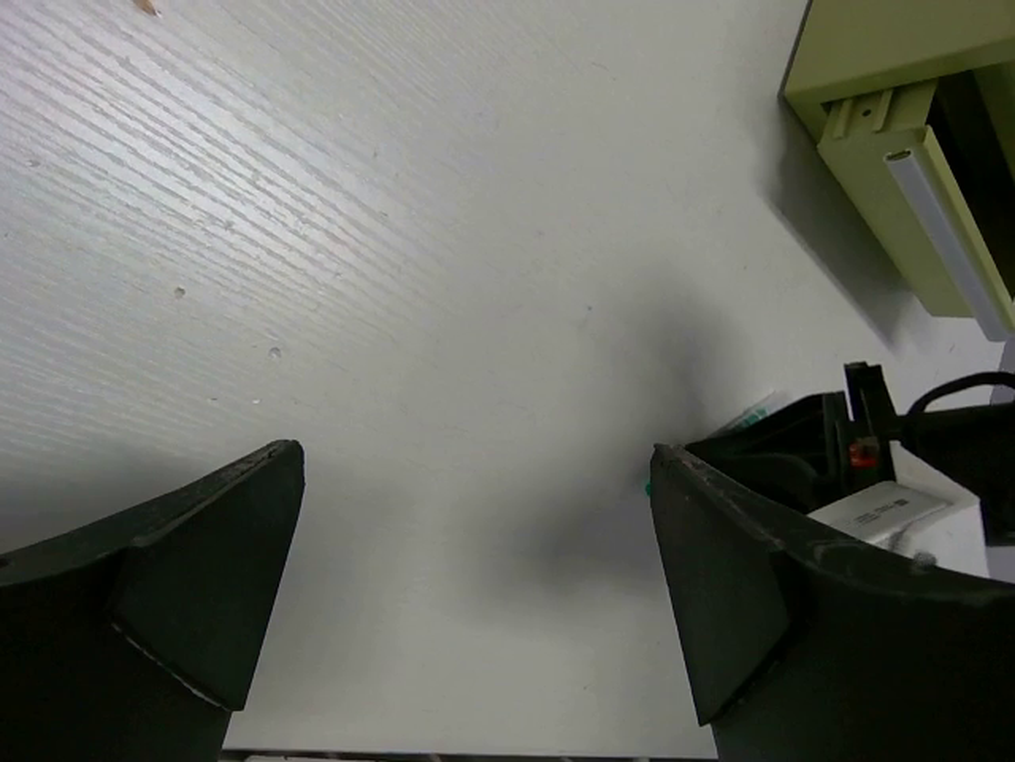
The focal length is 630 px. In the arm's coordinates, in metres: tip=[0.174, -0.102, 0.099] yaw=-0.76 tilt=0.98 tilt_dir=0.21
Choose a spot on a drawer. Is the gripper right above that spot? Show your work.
Drawer: pixel (952, 238)
Where the gripper would land: (316, 408)
Gap right in the picture ≈ 0.360 m
Gap up in the picture ≈ 0.074 m
Picture right, in the arm's axes = (cos(yaw), sin(yaw)) = (cos(-0.76), sin(-0.76)) = (0.725, -0.689)
Picture up, in the arm's axes = (-sin(yaw), cos(yaw)) = (0.689, 0.725)
Move = gap right × picture right + gap up × picture up = 0.360 × (0.725, -0.689) + 0.074 × (0.689, 0.725) = (0.312, -0.194) m
Goal = tip + move = (0.174, -0.102) + (0.312, -0.194) = (0.486, -0.296) m
Length of the move = √(0.312² + (-0.194)²) = 0.367 m
Lined up (within 0.02 m)? 0.367 ≥ 0.02, so no
